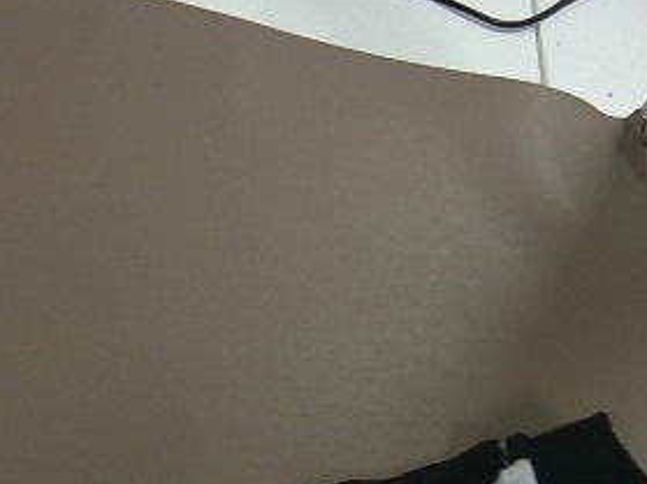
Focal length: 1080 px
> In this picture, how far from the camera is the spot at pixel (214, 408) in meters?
0.239 metres.
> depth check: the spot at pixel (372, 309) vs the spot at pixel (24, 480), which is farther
The spot at pixel (372, 309).
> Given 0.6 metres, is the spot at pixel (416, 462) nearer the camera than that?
Yep.
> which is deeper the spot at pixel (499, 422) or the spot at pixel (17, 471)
The spot at pixel (499, 422).
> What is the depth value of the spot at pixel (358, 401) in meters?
0.252 metres.
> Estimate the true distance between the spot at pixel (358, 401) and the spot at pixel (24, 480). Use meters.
0.078 metres.
